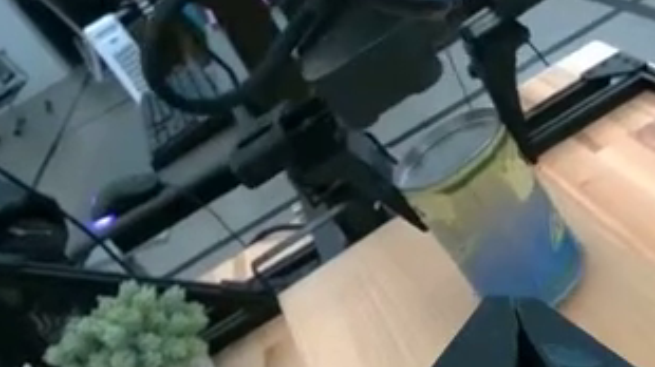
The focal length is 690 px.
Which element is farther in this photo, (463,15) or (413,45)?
(463,15)

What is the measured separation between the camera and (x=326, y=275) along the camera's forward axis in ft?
1.70

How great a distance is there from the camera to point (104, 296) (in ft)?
2.39

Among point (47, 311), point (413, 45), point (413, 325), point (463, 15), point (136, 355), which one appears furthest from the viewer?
point (47, 311)

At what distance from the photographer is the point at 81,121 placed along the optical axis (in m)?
4.91

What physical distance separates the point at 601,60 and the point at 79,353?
68.0 centimetres

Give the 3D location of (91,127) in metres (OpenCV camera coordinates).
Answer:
(-1.447, -0.347, 4.679)

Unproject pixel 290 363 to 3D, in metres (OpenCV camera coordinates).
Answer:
(-0.034, 0.181, 0.701)

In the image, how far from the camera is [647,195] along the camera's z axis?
611mm

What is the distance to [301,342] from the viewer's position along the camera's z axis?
467 millimetres

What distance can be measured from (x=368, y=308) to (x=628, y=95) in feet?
1.57

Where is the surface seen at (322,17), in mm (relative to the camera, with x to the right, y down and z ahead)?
(-1, -69, 293)

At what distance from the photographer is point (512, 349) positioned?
82 mm

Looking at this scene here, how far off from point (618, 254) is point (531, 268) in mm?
60

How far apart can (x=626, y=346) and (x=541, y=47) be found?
112.91 inches

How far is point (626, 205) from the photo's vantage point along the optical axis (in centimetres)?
61.5

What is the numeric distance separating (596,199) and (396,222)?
0.24 meters

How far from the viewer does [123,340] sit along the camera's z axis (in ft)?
2.14

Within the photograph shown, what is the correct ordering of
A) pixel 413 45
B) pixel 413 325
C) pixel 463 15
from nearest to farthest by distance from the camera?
pixel 413 45
pixel 463 15
pixel 413 325

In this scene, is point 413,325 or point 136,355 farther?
point 136,355

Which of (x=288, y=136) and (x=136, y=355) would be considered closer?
(x=288, y=136)

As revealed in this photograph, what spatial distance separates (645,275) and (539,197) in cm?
7.3

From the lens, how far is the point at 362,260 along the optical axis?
507 millimetres
